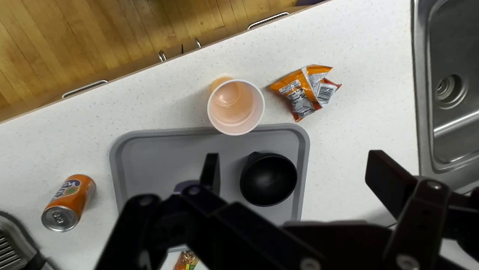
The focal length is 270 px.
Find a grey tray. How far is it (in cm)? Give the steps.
Pixel: (157, 156)
Edges: (113, 182), (306, 173)
Size in the image = sqrt((306 - 113)^2 + (182 - 173)^2) = 193 px
Real size ≈ 41.3 cm
Depth = focal length * real size / size in the image = 270 * 41.3 / 193 = 57.8 cm
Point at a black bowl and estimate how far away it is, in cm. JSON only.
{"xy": [268, 179], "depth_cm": 60.7}
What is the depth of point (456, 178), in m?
0.748
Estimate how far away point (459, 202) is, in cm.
11.2
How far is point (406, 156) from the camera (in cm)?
69.3
